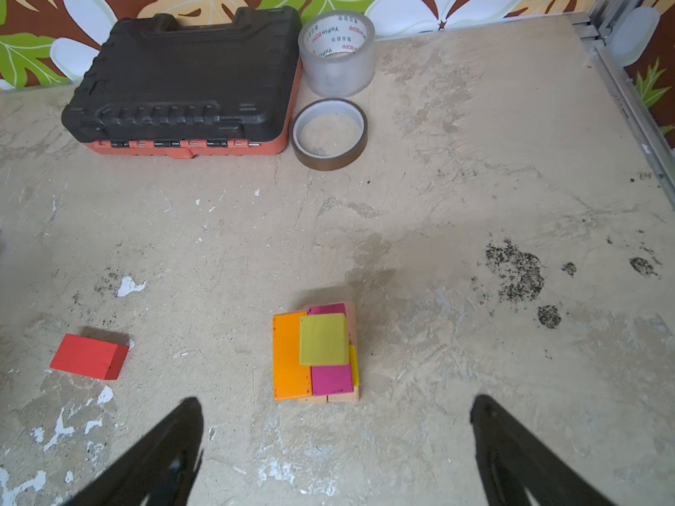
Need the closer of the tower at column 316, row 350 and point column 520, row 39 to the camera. The tower at column 316, row 350.
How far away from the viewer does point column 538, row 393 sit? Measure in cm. 22.7 centimeters.
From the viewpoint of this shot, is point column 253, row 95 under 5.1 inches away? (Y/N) N.
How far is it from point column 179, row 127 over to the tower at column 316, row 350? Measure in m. 0.276 meters.
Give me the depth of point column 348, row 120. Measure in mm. 351 millimeters.
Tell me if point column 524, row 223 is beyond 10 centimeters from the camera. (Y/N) Y.
